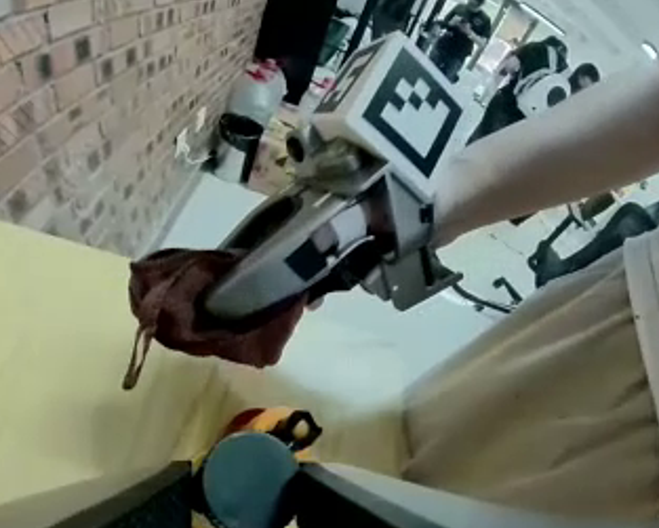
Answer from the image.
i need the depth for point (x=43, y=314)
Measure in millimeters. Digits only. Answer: 244
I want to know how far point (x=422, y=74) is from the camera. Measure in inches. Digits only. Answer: 6.5
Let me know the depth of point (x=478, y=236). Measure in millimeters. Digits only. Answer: 2477
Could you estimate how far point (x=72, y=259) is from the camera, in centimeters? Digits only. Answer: 29.9
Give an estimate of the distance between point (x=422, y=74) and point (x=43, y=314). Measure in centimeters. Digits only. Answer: 38.7
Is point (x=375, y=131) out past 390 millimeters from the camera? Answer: No.
